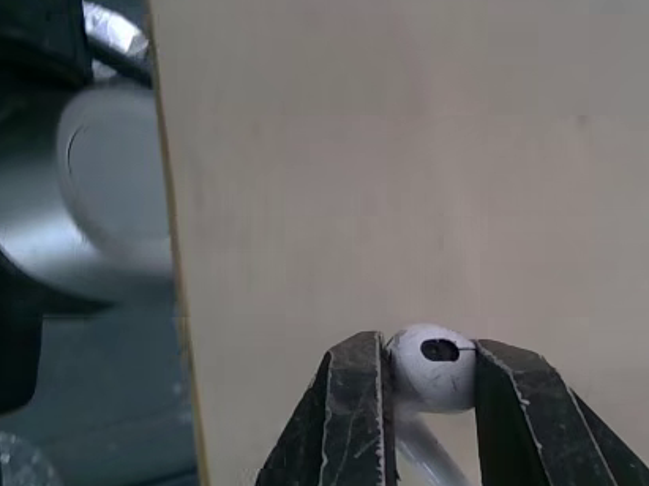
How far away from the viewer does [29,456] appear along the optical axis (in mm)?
856

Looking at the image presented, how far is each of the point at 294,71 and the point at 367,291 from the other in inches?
1.66

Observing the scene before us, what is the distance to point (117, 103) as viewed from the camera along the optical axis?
0.261 metres

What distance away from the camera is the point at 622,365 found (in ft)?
0.304

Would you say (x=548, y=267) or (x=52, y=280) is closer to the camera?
(x=548, y=267)

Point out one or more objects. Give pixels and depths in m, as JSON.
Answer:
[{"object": "white earbud", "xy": [430, 368], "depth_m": 0.091}]

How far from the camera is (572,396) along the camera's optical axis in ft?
0.234

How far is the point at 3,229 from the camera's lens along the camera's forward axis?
0.242 m

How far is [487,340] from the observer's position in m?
0.097

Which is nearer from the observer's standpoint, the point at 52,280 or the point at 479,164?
the point at 479,164

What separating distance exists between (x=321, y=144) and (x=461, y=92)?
0.026 meters

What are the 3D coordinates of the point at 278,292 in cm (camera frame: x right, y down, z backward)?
(-0.8, 0.9, -10.8)

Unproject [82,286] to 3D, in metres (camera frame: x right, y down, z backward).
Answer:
(-0.094, 0.018, -0.251)

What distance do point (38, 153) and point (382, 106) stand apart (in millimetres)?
173

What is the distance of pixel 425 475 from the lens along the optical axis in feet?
0.320

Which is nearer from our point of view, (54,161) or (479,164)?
(479,164)

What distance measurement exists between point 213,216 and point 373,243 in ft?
0.095

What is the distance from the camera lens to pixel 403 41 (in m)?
0.112
